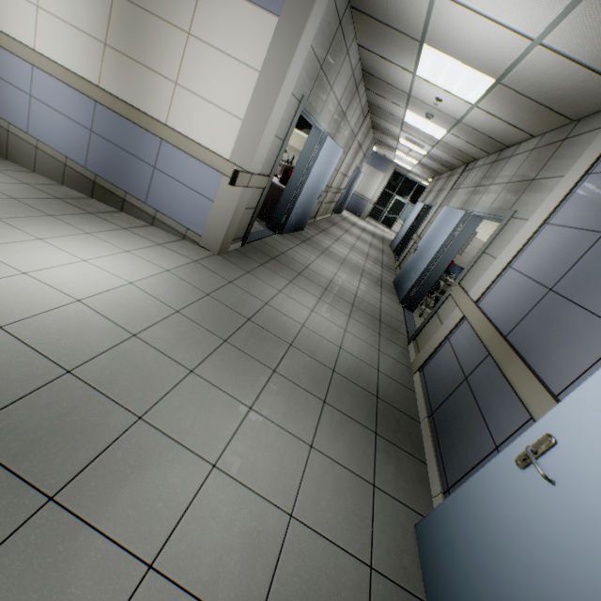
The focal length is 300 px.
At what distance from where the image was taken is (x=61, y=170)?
167 inches

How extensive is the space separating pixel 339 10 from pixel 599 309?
4.03m

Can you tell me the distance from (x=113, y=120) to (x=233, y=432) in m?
4.18

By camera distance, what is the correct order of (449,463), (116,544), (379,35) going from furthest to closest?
(379,35) > (449,463) > (116,544)

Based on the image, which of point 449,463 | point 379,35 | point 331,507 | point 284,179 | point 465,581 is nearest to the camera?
point 465,581

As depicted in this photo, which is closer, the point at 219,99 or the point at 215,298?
the point at 215,298

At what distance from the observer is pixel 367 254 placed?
30.0 ft

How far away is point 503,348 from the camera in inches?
92.2

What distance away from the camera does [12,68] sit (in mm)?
3967

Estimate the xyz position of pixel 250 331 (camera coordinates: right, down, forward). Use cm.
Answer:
(-49, 30, 292)

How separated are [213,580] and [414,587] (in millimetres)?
1113

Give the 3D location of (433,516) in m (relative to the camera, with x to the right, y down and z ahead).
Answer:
(0.80, 1.30, 1.81)

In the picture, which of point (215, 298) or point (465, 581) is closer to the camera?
point (465, 581)

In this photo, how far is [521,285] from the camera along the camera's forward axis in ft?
8.79

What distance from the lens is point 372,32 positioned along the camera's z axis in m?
3.97

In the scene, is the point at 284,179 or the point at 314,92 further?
the point at 284,179

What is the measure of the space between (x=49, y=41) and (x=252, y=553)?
5.75m

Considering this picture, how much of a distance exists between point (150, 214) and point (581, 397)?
4.60 metres

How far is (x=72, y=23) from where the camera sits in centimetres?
358

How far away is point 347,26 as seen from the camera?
12.9ft

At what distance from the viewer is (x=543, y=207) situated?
9.91 feet

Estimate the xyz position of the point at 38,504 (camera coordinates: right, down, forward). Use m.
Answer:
(-1.06, 0.83, 1.22)

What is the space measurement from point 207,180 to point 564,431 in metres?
3.98
